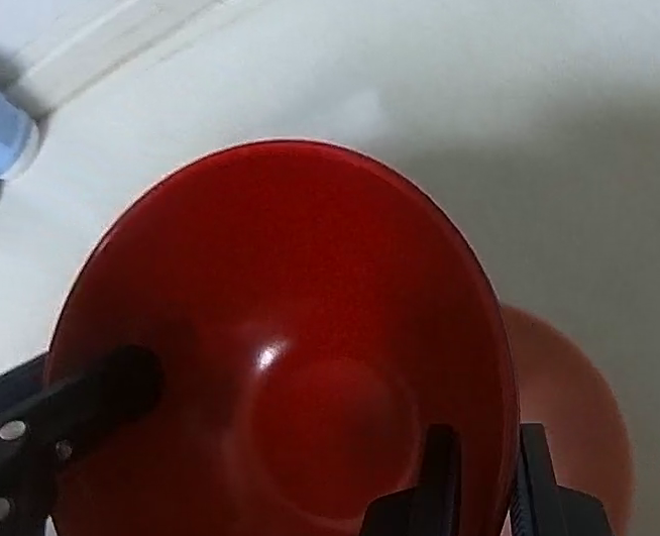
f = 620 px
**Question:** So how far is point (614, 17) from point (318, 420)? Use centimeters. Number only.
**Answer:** 27.1

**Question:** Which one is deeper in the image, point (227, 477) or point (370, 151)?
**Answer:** point (370, 151)

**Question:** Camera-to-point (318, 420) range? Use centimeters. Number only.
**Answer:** 16.1

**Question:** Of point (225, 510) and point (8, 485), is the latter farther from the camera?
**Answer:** No

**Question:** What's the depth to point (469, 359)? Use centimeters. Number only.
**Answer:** 12.0

